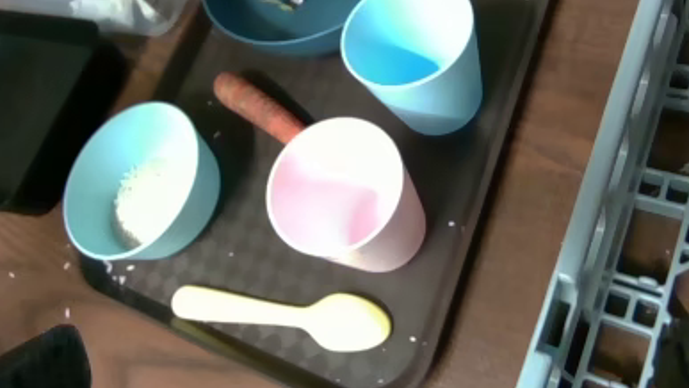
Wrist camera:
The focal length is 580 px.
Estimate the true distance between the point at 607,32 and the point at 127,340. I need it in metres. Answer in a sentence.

The vector from the point at 607,32 to the point at 127,340 has a length of 0.393 m.

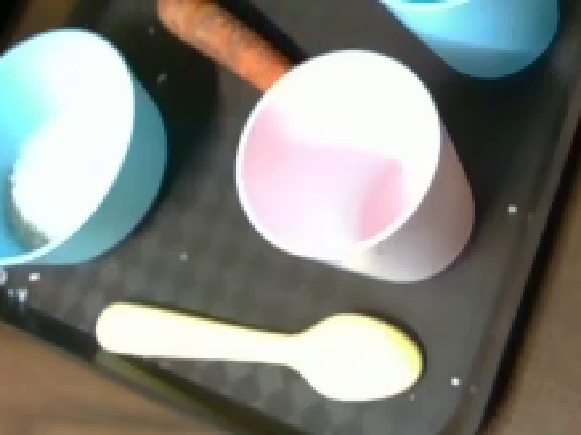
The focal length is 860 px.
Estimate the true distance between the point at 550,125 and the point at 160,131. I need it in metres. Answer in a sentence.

The vector from the point at 550,125 to the point at 160,131 has a length of 0.187 m.

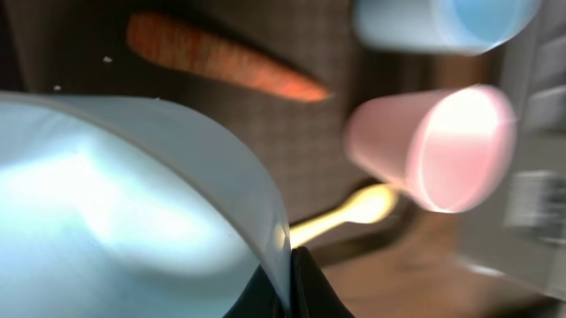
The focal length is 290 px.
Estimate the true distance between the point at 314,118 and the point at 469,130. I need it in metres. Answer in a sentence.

The vector from the point at 314,118 to the point at 469,130 has a length of 0.101 m.

